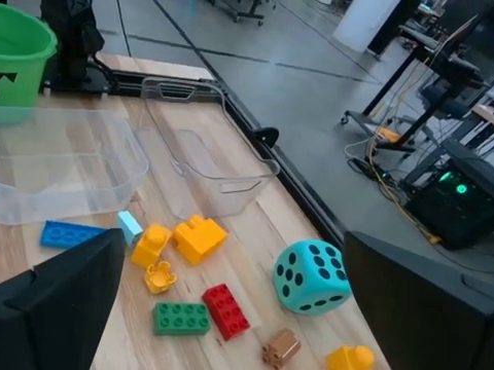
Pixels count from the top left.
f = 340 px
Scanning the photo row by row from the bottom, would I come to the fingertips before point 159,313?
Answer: No.
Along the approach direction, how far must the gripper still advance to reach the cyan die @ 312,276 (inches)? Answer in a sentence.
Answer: In the gripper's forward direction, the gap from the tips to the cyan die @ 312,276 measures 10.9 inches.
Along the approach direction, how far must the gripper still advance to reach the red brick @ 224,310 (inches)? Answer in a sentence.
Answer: In the gripper's forward direction, the gap from the tips to the red brick @ 224,310 measures 9.6 inches.
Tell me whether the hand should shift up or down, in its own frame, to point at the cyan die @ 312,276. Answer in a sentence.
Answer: For pointing at the cyan die @ 312,276, the required vertical shift in the end effector's frame is down.
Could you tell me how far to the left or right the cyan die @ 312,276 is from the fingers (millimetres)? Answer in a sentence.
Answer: The TCP must translate sideways to align with the cyan die @ 312,276, by 134 millimetres right.
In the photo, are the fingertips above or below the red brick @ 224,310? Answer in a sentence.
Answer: In the photo, the fingertips are above the red brick @ 224,310.
